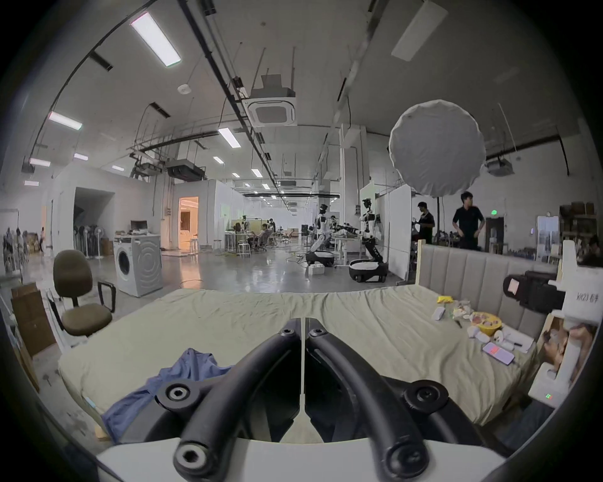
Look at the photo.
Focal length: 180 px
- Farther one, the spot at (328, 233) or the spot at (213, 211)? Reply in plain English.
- It's the spot at (213, 211).
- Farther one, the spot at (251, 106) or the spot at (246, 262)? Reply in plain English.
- It's the spot at (246, 262).
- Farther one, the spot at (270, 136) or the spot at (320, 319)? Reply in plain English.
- It's the spot at (270, 136).
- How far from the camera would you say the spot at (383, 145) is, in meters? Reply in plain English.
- Estimated at 6.62 metres.
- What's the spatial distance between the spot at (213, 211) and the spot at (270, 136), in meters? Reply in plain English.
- About 4.10 metres, straight-line.
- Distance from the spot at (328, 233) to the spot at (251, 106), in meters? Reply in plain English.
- approx 3.30 metres
